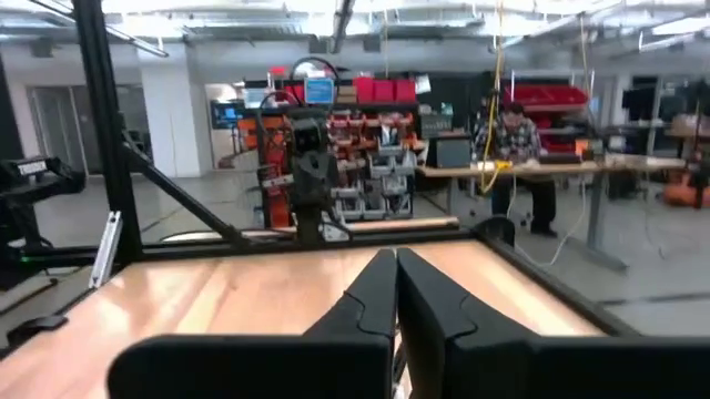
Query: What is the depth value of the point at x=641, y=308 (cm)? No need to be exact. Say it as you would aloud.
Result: Two hundred one centimetres
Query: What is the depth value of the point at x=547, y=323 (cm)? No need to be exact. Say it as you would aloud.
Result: Forty-six centimetres
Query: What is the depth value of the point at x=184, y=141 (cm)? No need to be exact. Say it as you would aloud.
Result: Four hundred eighty-nine centimetres
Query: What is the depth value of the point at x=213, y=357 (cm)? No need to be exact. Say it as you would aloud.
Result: Three centimetres
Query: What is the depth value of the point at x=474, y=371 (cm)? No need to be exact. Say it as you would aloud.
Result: Five centimetres
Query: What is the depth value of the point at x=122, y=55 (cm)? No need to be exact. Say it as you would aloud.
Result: Four hundred sixty-three centimetres
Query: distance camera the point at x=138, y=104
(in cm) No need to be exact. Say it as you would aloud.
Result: Four hundred seventy-five centimetres
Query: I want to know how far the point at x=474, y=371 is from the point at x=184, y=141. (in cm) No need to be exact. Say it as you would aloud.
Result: Five hundred forty-five centimetres
